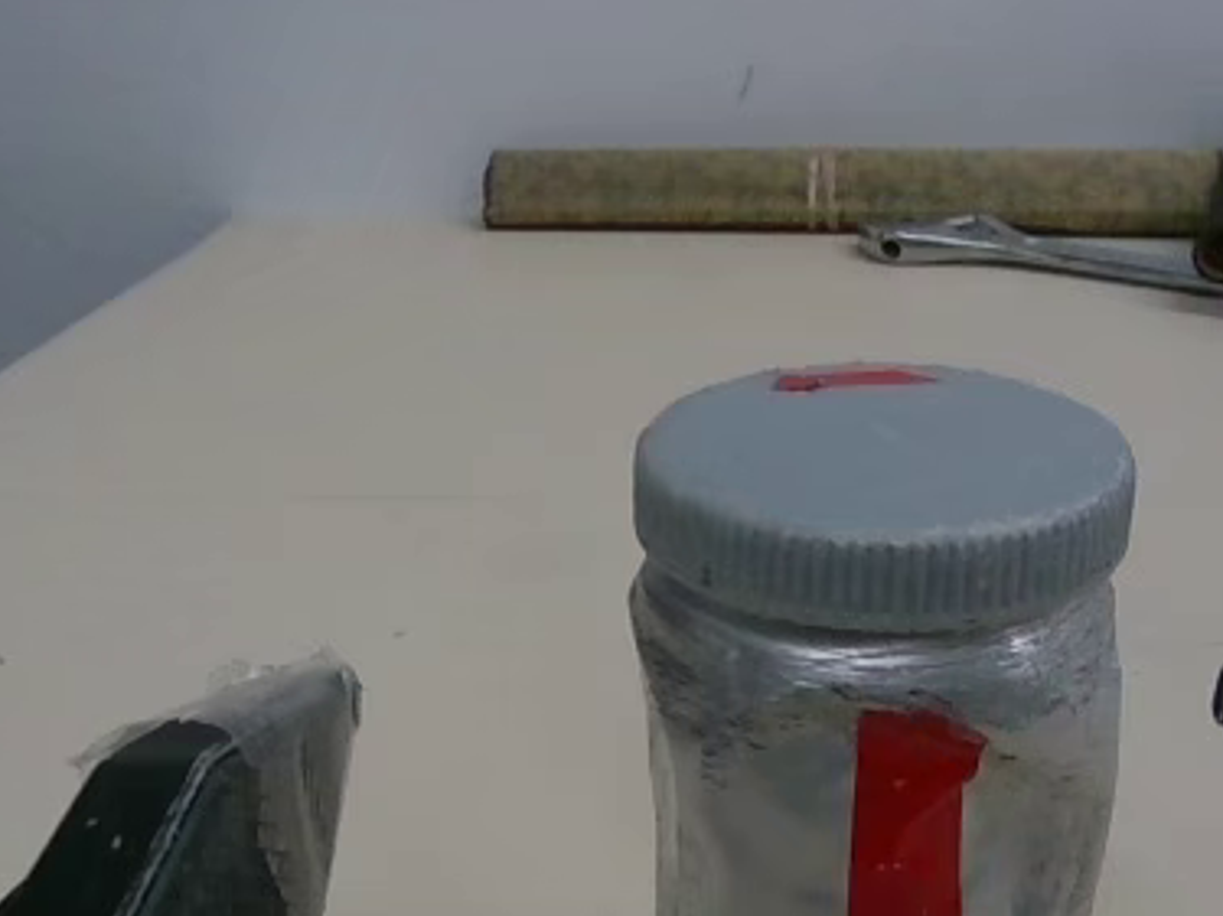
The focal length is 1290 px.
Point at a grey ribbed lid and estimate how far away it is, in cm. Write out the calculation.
Pixel: (862, 497)
Opposite edges: (637, 498), (1133, 498)
Apparent span = 1133 − 637 = 496 px
True span ≈ 4.3 cm
Distance = focal length × true span ÷ apparent span = 1290 × 4.3 ÷ 496 = 11.2 cm
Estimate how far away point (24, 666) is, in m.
0.284
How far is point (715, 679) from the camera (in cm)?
11.2
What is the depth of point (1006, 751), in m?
0.110
